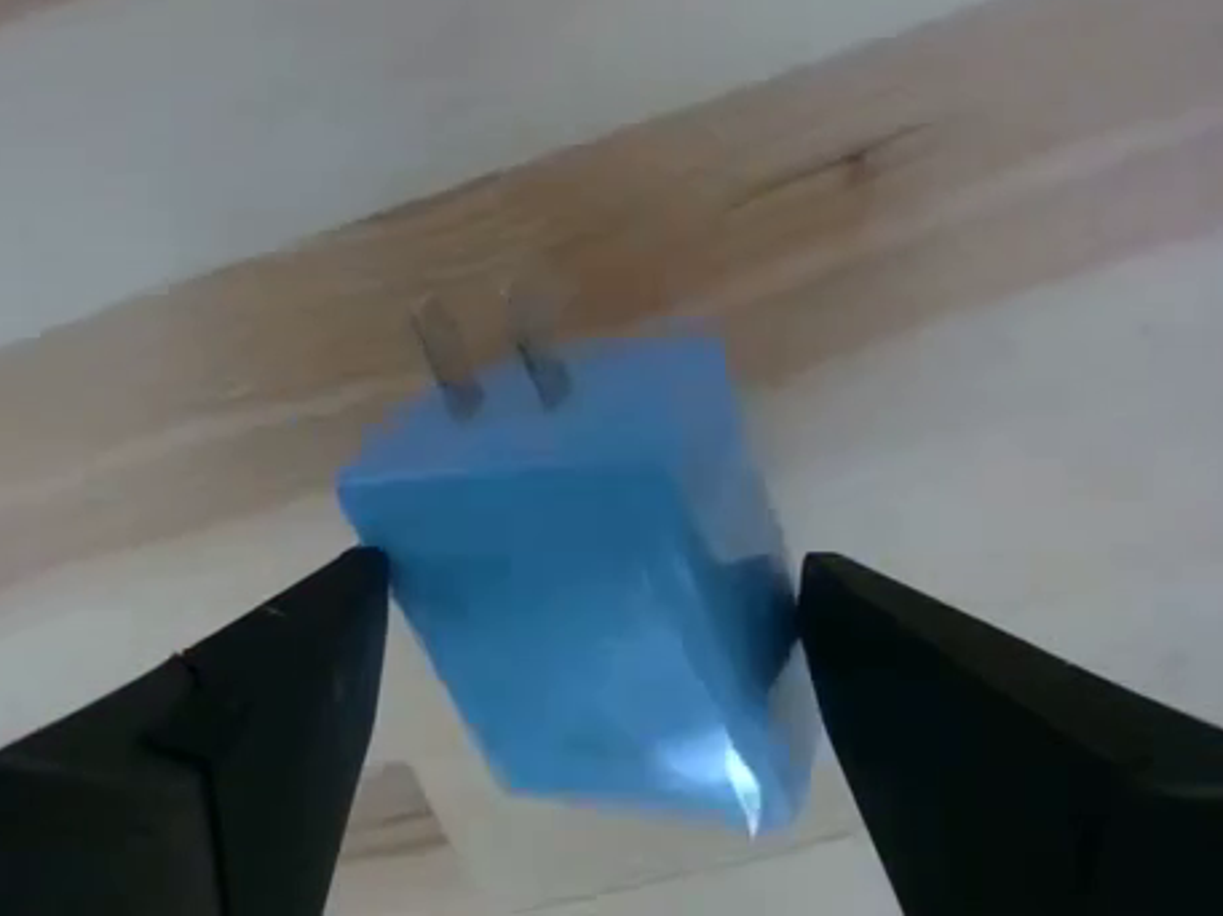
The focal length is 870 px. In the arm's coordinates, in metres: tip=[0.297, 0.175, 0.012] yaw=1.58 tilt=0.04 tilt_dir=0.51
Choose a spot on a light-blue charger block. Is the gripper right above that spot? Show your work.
Light-blue charger block: pixel (574, 526)
Going straight down, the gripper lands at: (595, 588)
Gap right in the image ≈ -0.004 m
Gap up in the image ≈ 0.014 m
Image right, in the arm's axes = (cos(yaw), sin(yaw)) = (cos(1.58), sin(1.58)) = (-0.009, 1.000)
Image up, in the arm's axes = (-sin(yaw), cos(yaw)) = (-1.000, -0.009)
Move = gap right × image right + gap up × image up = -0.004 × (-0.009, 1.000) + 0.014 × (-1.000, -0.009) = (-0.014, -0.004) m
Goal = tip + move = (0.297, 0.175) + (-0.014, -0.004) = (0.283, 0.171) m
Distance to move = √((-0.014)² + (-0.004)²) = 0.015 m
Lined up (within 0.02 m)? 0.015 < 0.02, so yes
